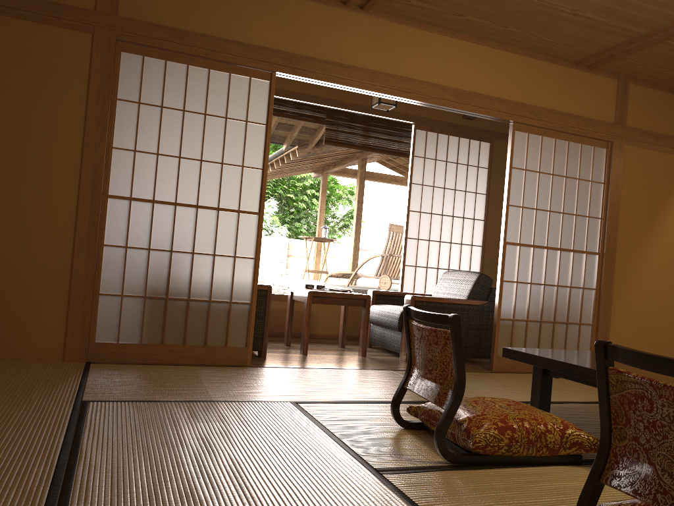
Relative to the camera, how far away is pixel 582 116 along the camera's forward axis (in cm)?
472

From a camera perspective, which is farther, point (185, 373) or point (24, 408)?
point (185, 373)

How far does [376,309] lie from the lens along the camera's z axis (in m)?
5.14

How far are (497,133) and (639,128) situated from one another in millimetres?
1716

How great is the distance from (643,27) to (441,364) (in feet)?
10.3

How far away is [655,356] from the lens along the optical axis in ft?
4.34

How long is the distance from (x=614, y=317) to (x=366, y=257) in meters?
7.87

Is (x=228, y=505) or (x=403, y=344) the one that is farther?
(x=403, y=344)

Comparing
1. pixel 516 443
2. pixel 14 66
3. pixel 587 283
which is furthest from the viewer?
pixel 587 283

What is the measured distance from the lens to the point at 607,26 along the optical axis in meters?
4.00

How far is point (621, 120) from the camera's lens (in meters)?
4.87

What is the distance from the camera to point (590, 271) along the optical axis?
24.9 feet

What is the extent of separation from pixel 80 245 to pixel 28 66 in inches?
41.5

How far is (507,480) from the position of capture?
6.56 feet

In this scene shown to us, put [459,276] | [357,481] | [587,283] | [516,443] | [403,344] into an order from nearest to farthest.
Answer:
1. [357,481]
2. [516,443]
3. [403,344]
4. [459,276]
5. [587,283]

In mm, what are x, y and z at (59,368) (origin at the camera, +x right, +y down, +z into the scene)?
(-1529, 572, 3216)

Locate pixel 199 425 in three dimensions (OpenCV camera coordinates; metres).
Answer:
(-0.55, 0.65, 2.34)

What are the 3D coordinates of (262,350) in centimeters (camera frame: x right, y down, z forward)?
(-54, 61, 419)

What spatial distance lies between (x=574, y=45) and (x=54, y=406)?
4.18 metres

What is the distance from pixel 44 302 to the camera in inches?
133

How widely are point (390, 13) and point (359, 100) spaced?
5.77ft

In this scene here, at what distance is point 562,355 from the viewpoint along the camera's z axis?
279 cm
